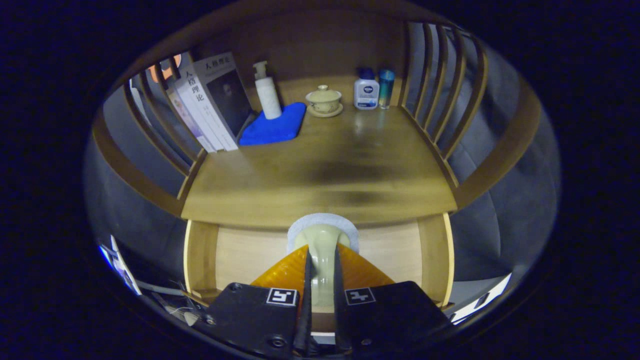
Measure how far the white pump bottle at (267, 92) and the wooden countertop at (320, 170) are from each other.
Just about 25.1 cm.
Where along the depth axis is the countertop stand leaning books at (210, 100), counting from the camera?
19.5 cm or so.
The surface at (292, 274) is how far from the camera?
8.8 cm from the camera.
